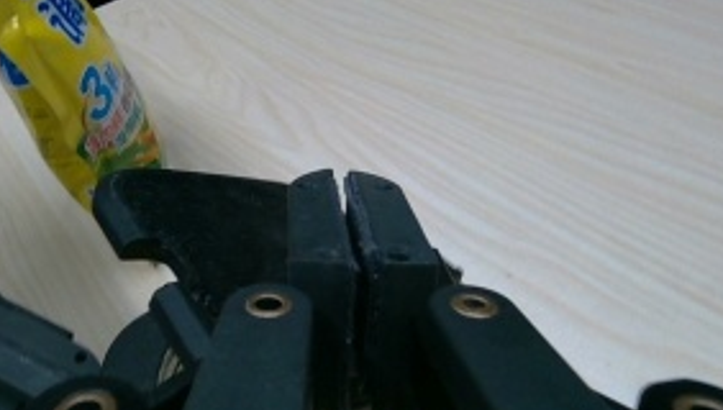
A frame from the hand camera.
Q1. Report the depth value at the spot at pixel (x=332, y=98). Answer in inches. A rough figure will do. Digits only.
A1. 14

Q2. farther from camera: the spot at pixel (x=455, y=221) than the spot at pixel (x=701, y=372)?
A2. yes

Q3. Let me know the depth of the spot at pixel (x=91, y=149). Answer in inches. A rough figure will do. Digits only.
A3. 9

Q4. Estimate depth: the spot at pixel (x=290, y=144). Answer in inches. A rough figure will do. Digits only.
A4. 13

